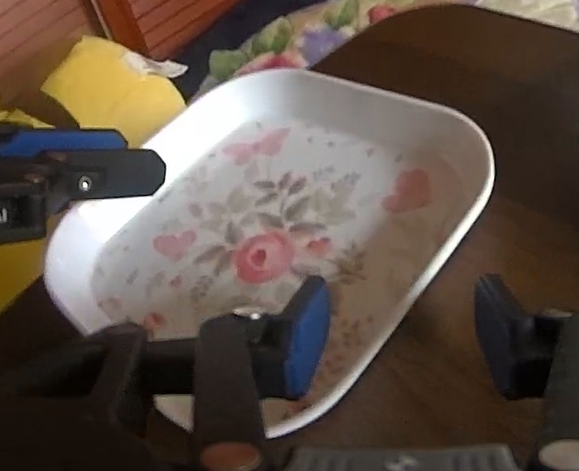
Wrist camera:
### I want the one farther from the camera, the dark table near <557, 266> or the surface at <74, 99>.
The surface at <74, 99>.

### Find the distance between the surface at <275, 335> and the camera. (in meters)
Around 0.097 meters.

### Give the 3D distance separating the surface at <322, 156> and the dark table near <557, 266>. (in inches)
Around 4.3 inches.

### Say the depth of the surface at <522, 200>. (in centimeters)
Around 19.8 centimeters.

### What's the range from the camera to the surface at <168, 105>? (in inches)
Around 21.3 inches.

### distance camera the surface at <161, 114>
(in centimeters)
Around 53.5 centimeters.

